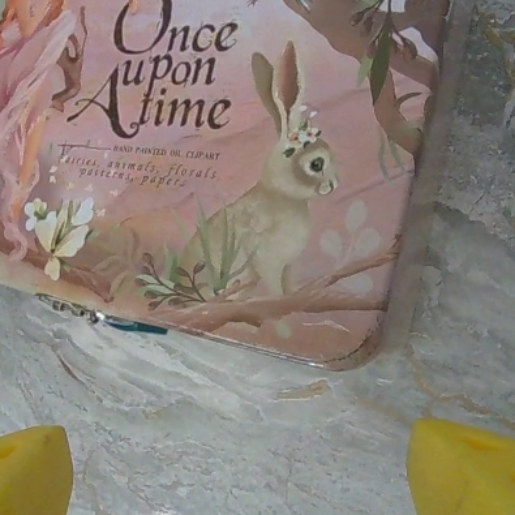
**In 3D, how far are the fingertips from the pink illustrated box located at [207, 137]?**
That's about 0.11 m.

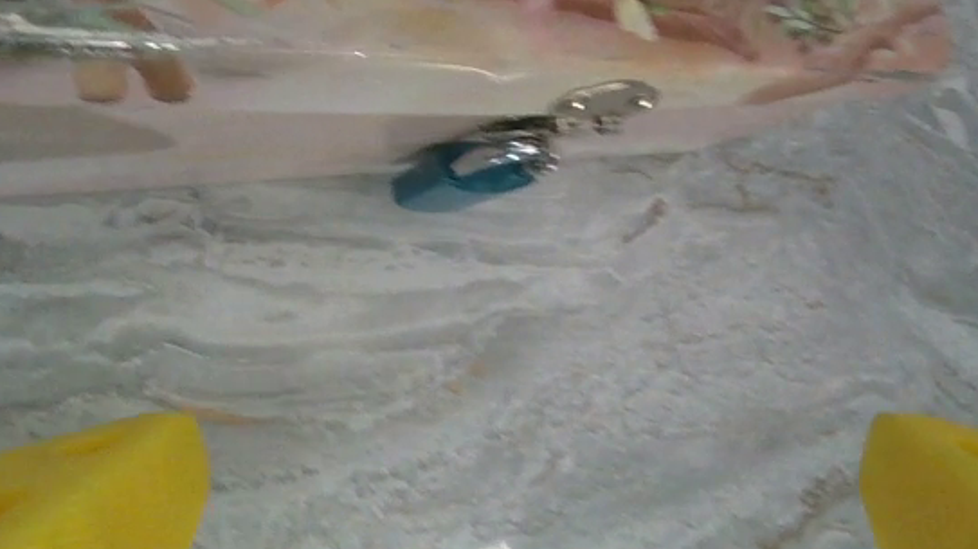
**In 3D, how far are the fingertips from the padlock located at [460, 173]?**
That's about 0.07 m.

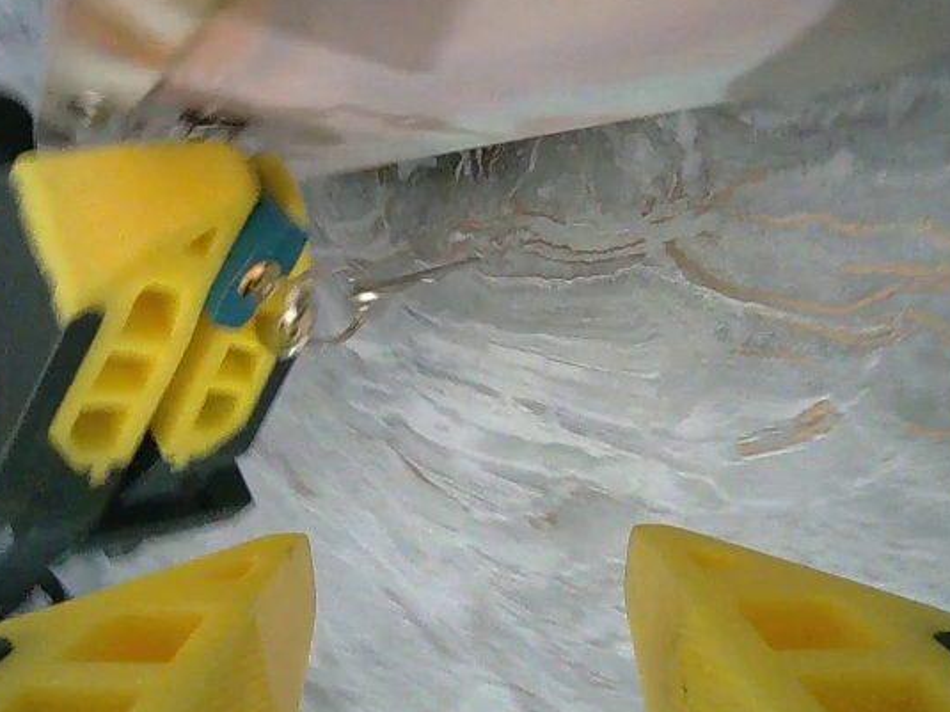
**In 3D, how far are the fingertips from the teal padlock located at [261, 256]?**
That's about 0.07 m.

